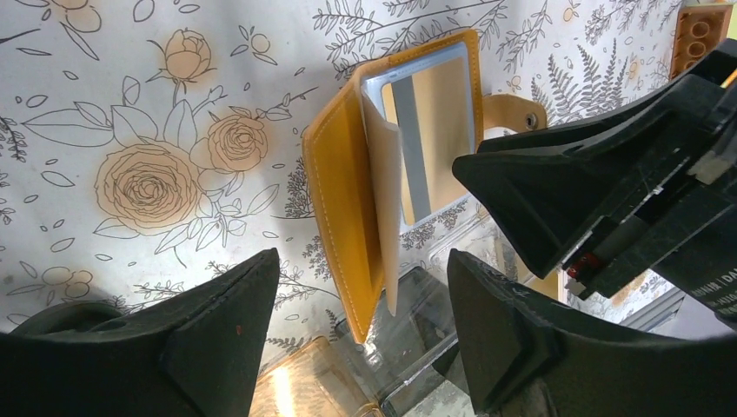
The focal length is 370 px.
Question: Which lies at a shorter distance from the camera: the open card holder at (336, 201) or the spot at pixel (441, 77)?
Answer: the open card holder at (336, 201)

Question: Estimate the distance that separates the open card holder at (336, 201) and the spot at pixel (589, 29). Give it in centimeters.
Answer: 24.1 centimeters

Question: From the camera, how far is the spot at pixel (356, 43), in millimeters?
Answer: 178 millimeters

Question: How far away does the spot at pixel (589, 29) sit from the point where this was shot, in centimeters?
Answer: 25.9 centimeters

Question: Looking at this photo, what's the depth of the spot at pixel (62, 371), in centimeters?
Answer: 4.7 centimeters

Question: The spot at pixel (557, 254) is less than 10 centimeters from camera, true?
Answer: nope

